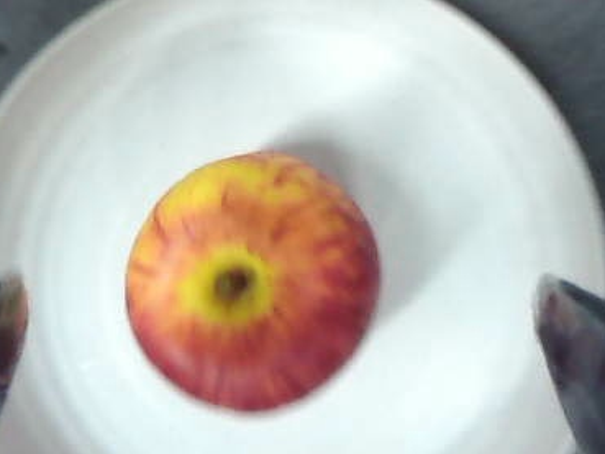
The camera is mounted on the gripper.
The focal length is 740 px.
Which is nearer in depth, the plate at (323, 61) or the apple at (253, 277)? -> apple
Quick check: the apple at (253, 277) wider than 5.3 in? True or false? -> false
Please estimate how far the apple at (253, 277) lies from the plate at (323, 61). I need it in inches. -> 4
